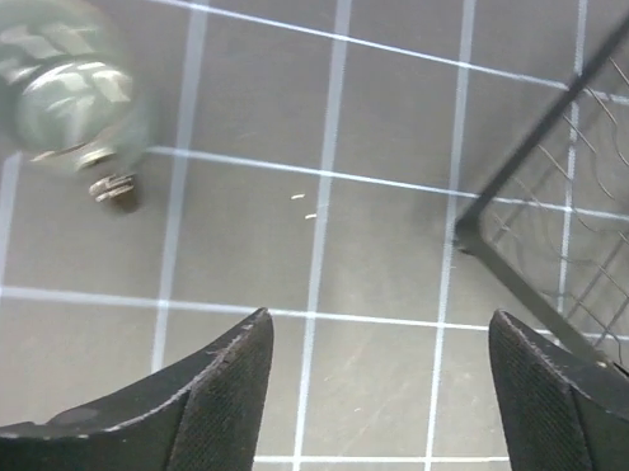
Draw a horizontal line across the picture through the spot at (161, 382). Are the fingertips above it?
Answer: Yes.
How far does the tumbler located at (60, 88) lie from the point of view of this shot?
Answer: Around 26.2 cm.
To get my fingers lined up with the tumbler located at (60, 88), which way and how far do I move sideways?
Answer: Best guess: 17.1 cm left.
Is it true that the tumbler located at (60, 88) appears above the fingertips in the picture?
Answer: Yes.
